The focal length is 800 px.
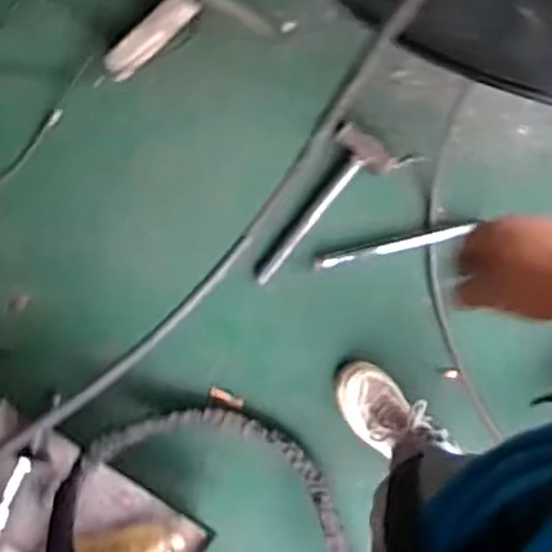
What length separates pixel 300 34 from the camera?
1391 millimetres

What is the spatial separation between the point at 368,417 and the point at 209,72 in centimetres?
66.6

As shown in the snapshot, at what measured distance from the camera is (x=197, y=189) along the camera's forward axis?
1447mm

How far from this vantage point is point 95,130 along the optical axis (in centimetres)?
145.4

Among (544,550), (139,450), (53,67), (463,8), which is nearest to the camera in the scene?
(544,550)

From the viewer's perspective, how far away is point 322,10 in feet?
4.517

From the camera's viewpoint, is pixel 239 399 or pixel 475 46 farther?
pixel 239 399

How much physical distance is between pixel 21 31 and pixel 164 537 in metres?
0.899

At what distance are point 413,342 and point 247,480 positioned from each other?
0.385 metres

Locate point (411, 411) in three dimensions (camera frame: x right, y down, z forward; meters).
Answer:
(0.230, 0.230, 1.346)

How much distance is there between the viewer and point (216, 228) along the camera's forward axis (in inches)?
56.84

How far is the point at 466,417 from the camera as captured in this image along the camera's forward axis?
1410mm

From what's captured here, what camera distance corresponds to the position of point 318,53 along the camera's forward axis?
4.569ft

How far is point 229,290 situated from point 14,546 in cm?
55.5

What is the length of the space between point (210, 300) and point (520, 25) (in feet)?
2.226

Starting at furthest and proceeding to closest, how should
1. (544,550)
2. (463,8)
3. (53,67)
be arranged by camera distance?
(53,67) > (463,8) > (544,550)

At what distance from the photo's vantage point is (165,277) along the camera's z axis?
1442 mm

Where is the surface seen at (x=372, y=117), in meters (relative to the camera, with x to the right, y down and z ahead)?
(0.175, -0.287, 1.446)

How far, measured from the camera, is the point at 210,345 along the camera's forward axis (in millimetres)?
1413

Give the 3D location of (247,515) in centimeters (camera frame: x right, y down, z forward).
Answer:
(-5.0, 42.9, 143.9)

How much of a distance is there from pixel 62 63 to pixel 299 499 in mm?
892

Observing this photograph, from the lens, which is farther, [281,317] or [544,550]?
[281,317]

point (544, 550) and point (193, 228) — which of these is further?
point (193, 228)
